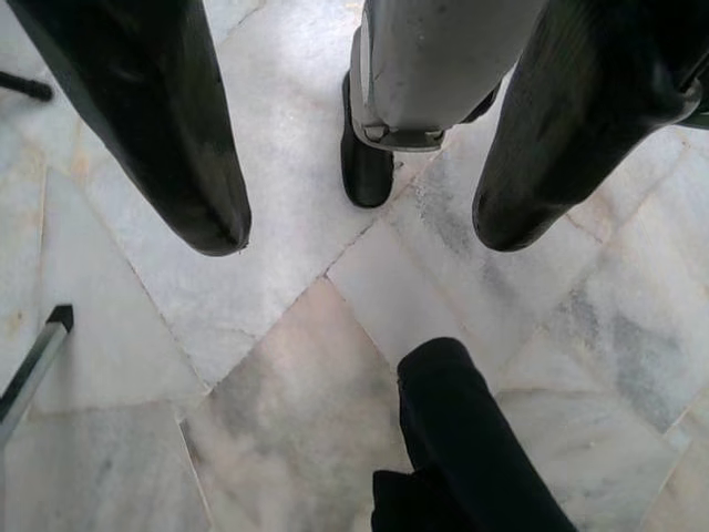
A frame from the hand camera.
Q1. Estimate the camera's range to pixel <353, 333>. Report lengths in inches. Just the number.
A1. 24.6

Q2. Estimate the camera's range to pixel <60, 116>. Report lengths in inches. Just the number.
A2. 23.8

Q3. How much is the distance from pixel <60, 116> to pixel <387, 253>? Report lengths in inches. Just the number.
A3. 19.2

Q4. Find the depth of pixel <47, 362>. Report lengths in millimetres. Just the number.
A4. 540

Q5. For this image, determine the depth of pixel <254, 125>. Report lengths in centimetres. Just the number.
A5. 60.7

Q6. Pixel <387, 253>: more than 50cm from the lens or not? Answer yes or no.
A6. Yes

